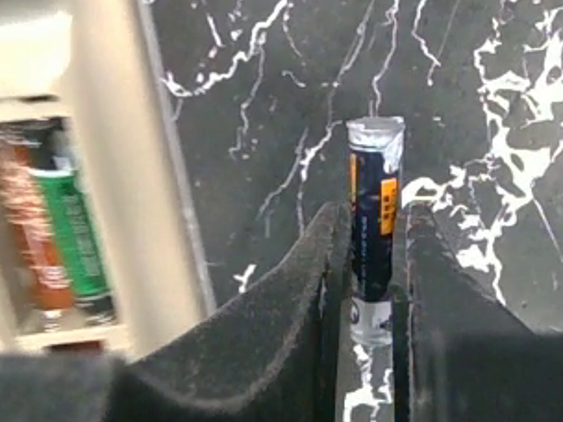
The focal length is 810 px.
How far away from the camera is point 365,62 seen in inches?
15.16

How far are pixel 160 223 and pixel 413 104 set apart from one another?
0.235 m

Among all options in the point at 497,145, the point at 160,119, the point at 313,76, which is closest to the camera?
the point at 160,119

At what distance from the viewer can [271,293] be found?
10.2cm

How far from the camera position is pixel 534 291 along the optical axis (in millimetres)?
354

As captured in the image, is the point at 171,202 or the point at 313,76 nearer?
the point at 171,202

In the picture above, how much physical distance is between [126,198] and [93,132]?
1.5 cm

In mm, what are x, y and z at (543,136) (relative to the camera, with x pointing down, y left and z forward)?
(-34, -119, 351)

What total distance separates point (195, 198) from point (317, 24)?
0.356ft

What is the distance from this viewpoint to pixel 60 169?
0.156 m

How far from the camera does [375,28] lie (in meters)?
0.383

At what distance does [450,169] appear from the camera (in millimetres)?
369

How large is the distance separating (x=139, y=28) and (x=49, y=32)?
0.051 feet

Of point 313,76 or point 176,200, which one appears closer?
point 176,200

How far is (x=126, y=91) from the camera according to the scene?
151 mm

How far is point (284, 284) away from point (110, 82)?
2.50 inches

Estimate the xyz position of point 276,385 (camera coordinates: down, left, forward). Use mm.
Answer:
(14, 0, 68)

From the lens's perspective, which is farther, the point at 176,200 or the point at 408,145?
the point at 408,145

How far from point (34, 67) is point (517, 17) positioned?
265 millimetres

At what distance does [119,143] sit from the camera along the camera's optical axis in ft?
0.506

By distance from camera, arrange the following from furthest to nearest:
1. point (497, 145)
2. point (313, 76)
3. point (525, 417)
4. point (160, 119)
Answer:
point (313, 76), point (497, 145), point (160, 119), point (525, 417)

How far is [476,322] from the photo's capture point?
0.283 ft

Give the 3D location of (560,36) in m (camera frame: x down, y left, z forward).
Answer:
(-0.079, -0.126, 0.346)
